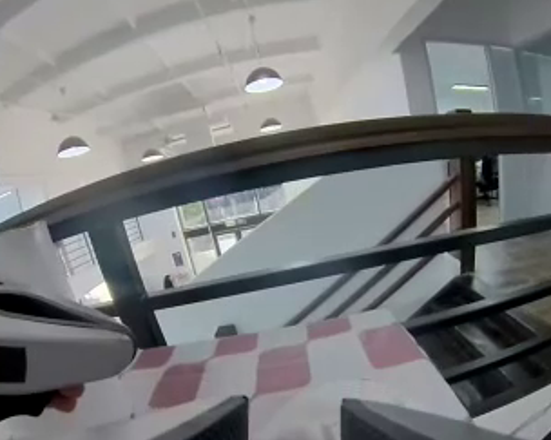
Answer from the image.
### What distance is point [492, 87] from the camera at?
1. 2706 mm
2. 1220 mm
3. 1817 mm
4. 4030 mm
1

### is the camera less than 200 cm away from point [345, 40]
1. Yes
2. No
2

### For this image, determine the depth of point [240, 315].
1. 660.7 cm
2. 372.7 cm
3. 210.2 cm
3

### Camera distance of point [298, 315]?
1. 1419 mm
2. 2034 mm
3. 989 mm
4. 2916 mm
2

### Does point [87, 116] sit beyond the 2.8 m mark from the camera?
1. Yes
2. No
1

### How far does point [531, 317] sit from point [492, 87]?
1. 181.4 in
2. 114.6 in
2

